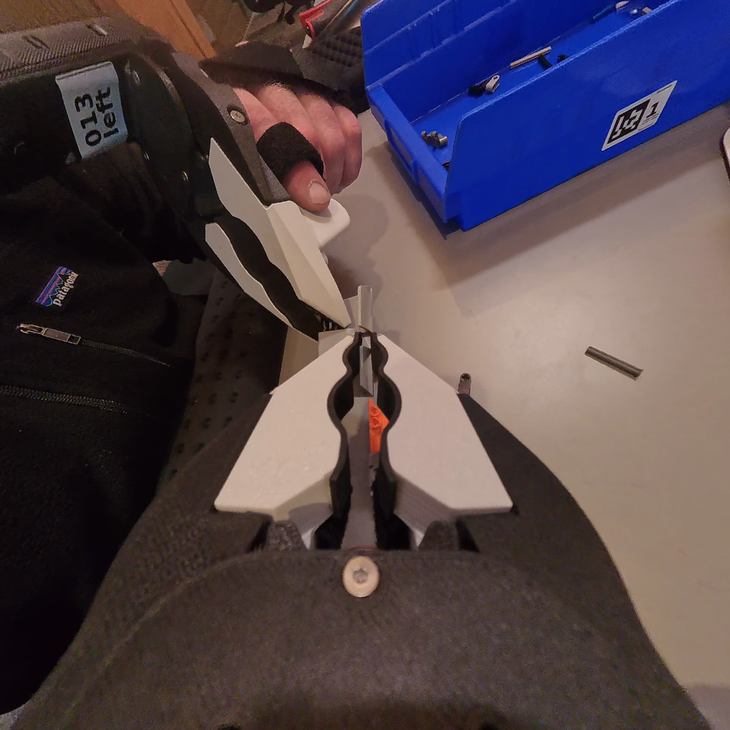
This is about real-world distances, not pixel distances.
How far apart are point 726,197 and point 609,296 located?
0.350 ft

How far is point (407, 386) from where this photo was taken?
0.10 m

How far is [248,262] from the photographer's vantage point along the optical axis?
0.18 m

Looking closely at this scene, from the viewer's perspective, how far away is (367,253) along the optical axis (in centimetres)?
30.7

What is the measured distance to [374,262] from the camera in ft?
0.98

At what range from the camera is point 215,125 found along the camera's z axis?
0.433 ft

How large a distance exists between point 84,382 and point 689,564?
385 millimetres

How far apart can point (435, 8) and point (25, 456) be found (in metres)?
0.49

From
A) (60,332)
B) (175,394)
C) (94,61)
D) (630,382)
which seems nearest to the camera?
(94,61)

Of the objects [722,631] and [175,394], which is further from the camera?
[175,394]

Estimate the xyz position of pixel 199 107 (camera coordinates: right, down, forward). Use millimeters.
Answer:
(-72, -112, 133)

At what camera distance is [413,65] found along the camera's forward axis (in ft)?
1.03

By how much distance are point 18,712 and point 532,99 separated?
1.769 feet

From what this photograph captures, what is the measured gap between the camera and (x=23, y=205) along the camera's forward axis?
0.23 meters

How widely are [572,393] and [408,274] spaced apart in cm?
16.1

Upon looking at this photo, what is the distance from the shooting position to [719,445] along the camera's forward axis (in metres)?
0.17

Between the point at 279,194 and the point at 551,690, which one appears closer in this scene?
the point at 551,690

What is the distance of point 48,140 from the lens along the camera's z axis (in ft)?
0.45

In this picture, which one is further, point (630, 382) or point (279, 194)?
point (630, 382)

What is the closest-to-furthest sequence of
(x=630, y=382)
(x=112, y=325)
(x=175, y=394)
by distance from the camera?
(x=630, y=382) < (x=112, y=325) < (x=175, y=394)

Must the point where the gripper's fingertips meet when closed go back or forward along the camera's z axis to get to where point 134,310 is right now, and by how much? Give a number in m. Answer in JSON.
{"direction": "forward", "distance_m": 0.129}

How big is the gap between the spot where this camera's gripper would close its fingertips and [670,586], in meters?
0.20

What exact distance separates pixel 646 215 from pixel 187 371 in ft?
1.33

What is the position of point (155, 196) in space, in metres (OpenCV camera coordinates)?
(-0.237, -0.191, 0.346)

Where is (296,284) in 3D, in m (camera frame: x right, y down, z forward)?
(-0.034, -0.039, 0.150)

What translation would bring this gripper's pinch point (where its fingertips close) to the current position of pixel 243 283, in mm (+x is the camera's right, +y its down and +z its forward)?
(-76, -35, 37)

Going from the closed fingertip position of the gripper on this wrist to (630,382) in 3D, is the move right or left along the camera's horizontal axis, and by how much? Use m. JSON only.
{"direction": "right", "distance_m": 0.166}
